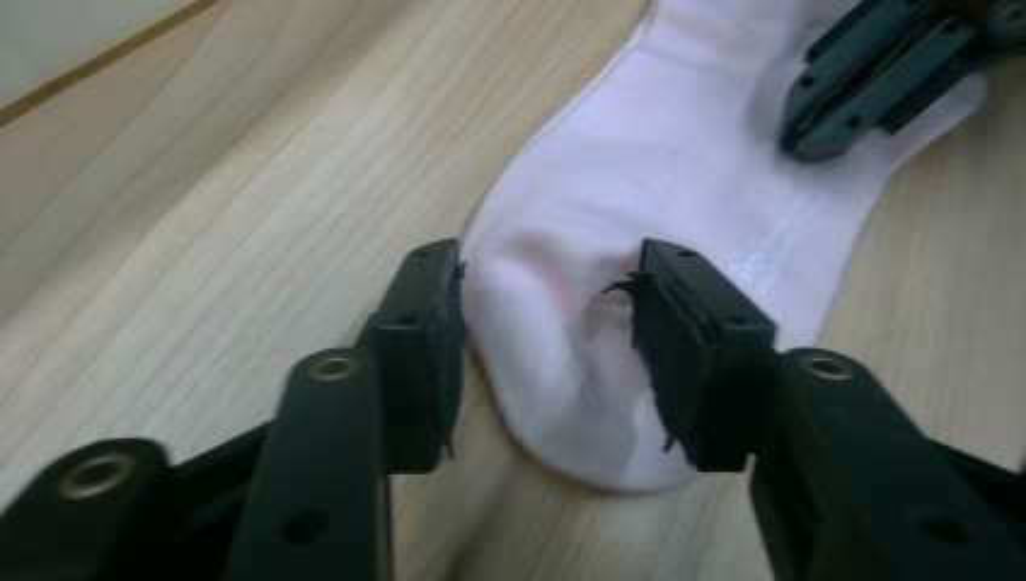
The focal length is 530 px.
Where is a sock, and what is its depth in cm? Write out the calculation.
Position in the image: (656, 163)
Edge pixels: (548, 125), (824, 316)
Size in pixels = sqrt((824 - 548)^2 + (316 - 125)^2) = 336 px
Real size: about 8.1 cm
Distance from the camera = focal length * real size / size in pixels = 530 * 8.1 / 336 = 12.8 cm
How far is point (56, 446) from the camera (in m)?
0.092
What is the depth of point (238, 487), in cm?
6.4
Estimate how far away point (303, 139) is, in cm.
12.9
